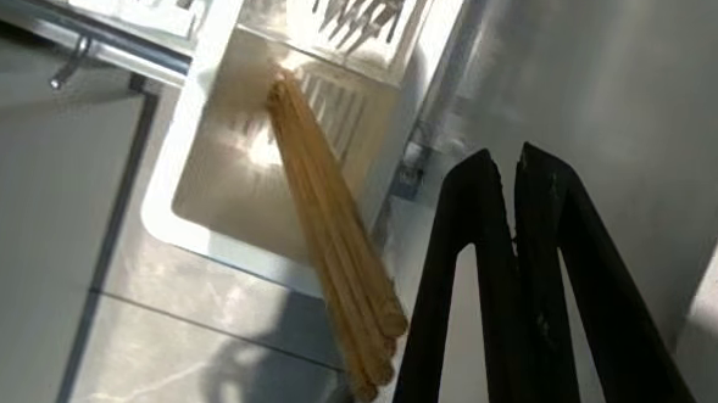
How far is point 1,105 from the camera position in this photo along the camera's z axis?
1.733 feet

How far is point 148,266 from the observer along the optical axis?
35.20 inches

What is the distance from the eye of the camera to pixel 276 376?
3.015 ft

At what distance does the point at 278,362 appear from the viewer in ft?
3.005

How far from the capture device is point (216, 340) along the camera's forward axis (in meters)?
0.914

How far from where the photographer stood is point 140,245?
0.884m

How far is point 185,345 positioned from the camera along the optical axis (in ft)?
3.007
